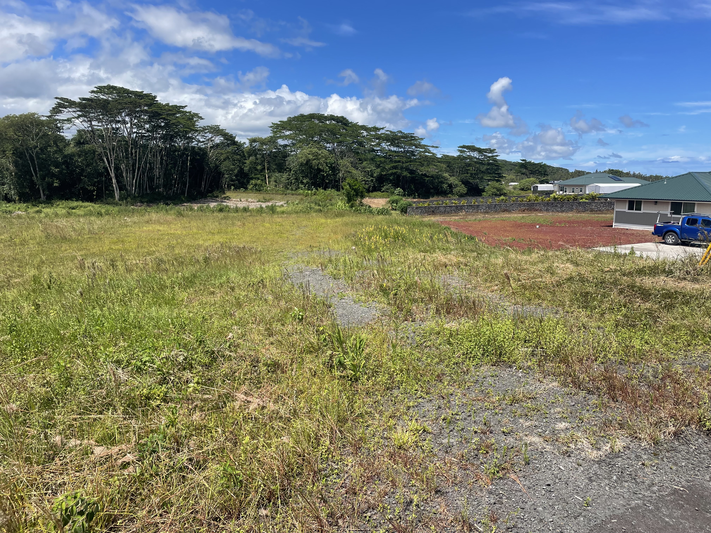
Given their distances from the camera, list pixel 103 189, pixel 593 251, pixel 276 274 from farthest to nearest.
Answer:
pixel 103 189 → pixel 593 251 → pixel 276 274

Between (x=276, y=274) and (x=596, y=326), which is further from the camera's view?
(x=276, y=274)

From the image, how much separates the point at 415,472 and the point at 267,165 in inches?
2143

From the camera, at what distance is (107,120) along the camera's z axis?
109 ft

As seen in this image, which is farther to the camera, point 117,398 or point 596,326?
point 596,326

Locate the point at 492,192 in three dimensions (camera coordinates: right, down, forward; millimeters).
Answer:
(19825, -10761, 57875)

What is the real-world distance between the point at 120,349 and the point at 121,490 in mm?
2607

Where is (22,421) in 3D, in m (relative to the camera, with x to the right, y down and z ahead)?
(-3.16, 1.48, 3.80)

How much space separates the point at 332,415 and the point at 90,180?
4232 cm

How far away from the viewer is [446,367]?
5.09m

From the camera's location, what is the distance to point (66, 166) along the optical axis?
35.9 m

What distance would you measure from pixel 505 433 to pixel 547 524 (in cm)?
99

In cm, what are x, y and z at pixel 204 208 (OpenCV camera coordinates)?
(-1194, -464, 3172)

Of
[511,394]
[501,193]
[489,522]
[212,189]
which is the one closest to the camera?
[489,522]

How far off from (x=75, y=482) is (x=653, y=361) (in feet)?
20.5

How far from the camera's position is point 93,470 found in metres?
3.18

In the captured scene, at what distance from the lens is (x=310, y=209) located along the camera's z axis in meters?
31.5

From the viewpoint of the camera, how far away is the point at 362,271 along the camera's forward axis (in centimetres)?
1066

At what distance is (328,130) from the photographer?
53.9 meters

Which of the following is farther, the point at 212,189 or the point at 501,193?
the point at 501,193

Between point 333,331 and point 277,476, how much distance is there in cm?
284

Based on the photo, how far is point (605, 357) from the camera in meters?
5.18

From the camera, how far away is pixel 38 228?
1817cm
